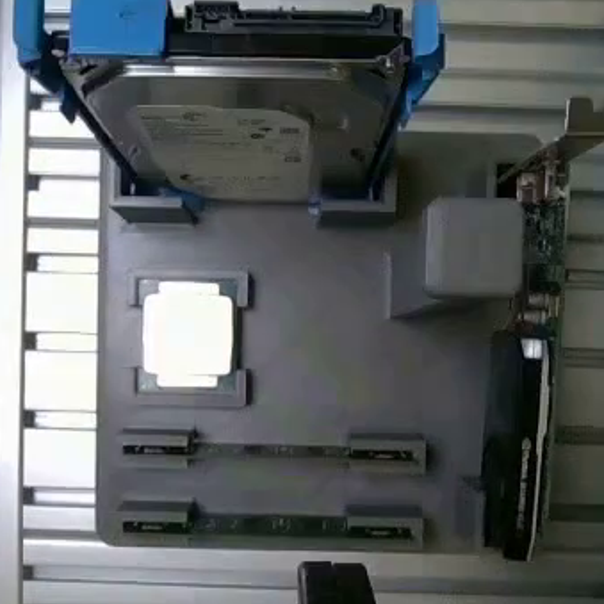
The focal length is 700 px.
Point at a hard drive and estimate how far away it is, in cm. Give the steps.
Pixel: (218, 100)
Opposite edges: (47, 88), (415, 102)
Size in the image = √((415 - 47)² + (102 - 88)²) = 368 px
Actual size ≈ 11.2 cm
Distance = focal length · actual size / size in the image = 700 · 11.2 / 368 = 21.3 cm
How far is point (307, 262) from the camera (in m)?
0.343
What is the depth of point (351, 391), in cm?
34.5
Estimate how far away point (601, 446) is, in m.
0.355
